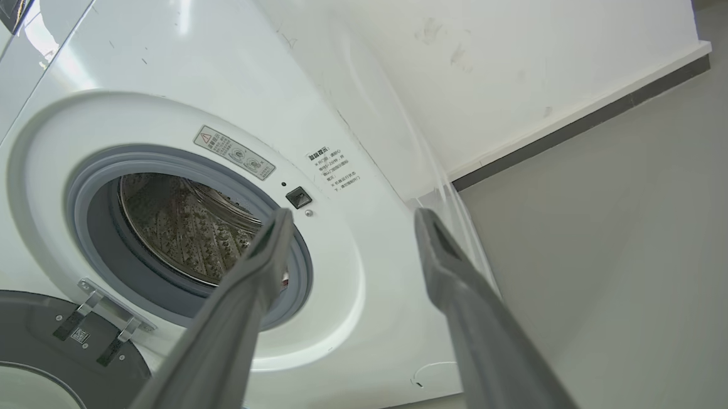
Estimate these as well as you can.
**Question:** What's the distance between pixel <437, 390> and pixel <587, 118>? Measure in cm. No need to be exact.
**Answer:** 77 centimeters

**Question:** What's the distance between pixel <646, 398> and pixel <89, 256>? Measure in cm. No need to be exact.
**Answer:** 81 centimeters

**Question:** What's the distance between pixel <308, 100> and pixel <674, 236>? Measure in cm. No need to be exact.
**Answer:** 67 centimeters

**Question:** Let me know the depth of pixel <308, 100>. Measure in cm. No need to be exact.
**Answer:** 26 centimeters

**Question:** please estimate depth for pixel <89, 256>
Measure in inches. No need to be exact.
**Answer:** 17 inches

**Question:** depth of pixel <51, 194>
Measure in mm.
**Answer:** 362 millimeters

